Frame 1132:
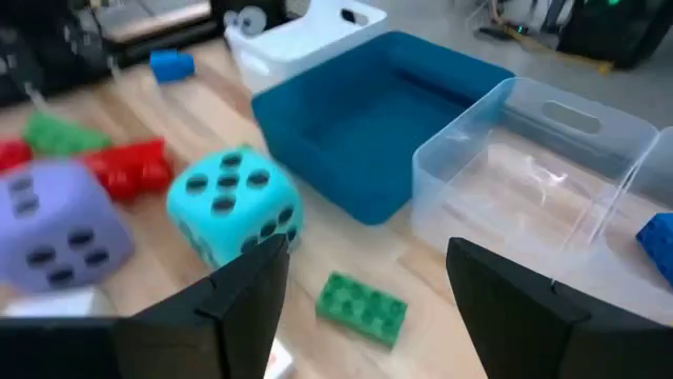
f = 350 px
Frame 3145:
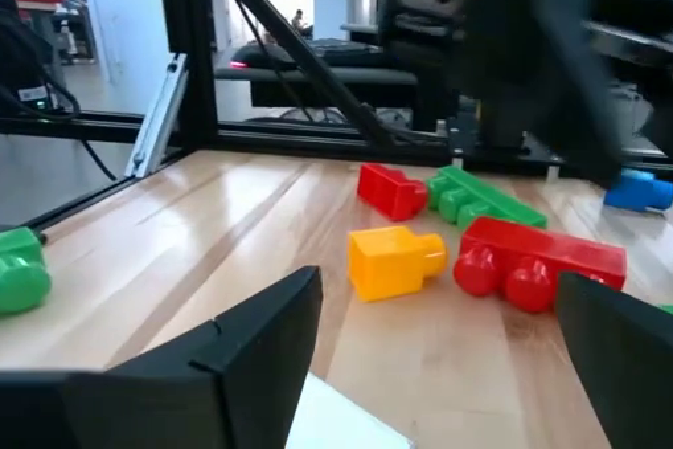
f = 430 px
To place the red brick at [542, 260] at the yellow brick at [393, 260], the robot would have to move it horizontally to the left in the image.
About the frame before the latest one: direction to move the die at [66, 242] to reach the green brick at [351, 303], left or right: right
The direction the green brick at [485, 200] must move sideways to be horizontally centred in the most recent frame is left.
